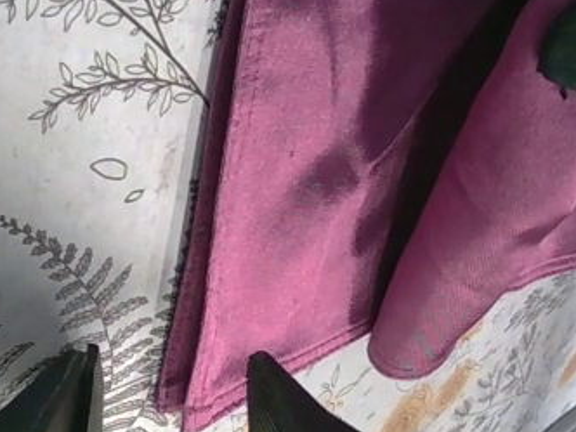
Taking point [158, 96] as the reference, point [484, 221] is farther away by 4.6 centimetres.
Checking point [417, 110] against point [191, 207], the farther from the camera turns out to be point [417, 110].
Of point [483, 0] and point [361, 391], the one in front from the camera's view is point [483, 0].
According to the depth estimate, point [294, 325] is 20.2 centimetres from the camera.
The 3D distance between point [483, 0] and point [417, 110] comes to 3.2 centimetres.
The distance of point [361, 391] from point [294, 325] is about 7.6 centimetres.
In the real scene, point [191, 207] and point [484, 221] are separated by 6.9 centimetres, point to point.
